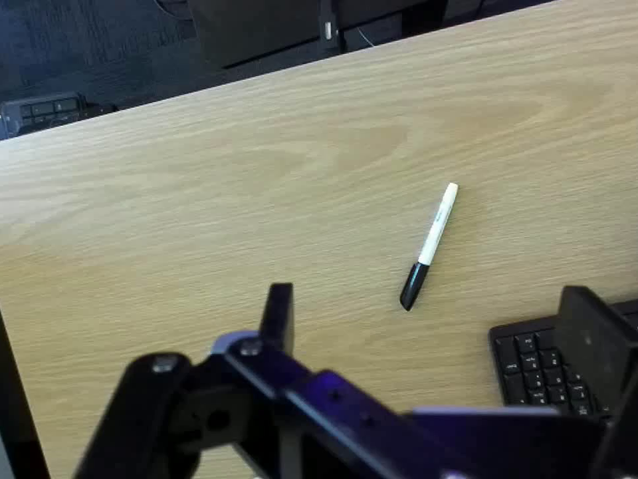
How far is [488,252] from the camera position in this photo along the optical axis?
500 millimetres

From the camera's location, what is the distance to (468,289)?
510mm

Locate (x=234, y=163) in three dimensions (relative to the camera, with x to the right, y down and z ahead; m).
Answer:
(-0.091, -0.082, 0.532)

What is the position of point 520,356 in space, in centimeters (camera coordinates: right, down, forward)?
(20.8, 12.0, 49.4)

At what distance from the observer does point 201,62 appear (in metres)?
1.36

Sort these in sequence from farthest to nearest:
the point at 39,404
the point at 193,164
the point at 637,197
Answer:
1. the point at 39,404
2. the point at 193,164
3. the point at 637,197

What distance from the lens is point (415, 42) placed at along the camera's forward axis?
18.87 inches

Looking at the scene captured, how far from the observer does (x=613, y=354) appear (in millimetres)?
127

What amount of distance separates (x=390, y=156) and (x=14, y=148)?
43.0 cm

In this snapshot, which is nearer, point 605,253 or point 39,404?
point 605,253

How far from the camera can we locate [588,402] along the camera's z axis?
48.9 centimetres

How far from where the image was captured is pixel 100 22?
138.8 centimetres

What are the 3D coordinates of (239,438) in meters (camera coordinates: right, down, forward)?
(-0.019, 0.047, 0.116)

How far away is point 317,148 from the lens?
51.3 centimetres

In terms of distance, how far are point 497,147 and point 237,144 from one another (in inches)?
10.64

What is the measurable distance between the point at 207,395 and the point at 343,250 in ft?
1.38

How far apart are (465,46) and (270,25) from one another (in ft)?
0.73

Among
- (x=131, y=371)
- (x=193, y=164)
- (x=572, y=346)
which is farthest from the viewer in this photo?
(x=193, y=164)

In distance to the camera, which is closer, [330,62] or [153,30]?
[330,62]

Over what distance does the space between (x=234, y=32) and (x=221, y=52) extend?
0.03 m

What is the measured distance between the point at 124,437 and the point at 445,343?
0.48m

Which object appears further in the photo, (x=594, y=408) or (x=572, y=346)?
(x=594, y=408)

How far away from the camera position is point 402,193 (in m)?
0.51
